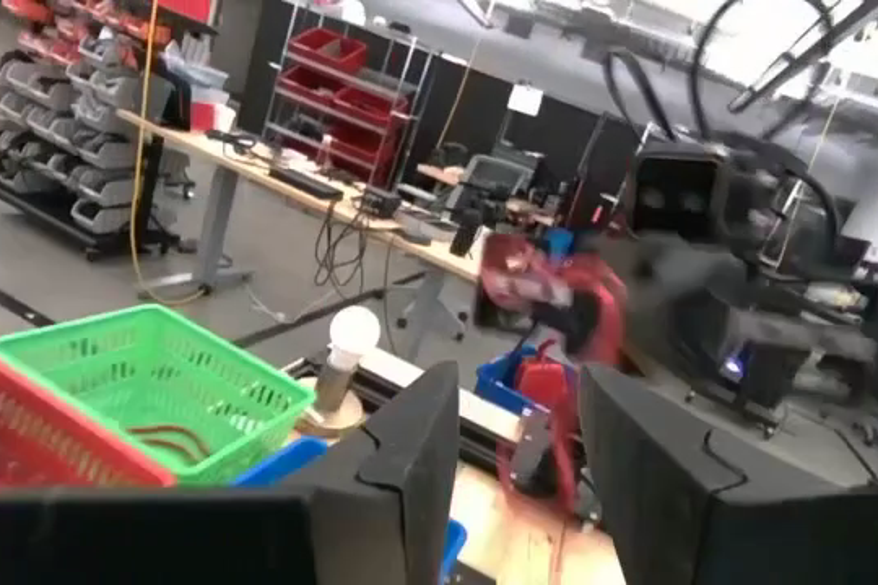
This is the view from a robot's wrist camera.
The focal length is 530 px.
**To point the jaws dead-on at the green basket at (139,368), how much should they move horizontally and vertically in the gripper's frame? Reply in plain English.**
Move the gripper 259 millimetres left and 125 millimetres down.

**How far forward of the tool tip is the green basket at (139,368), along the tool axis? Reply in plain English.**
It's 247 millimetres.

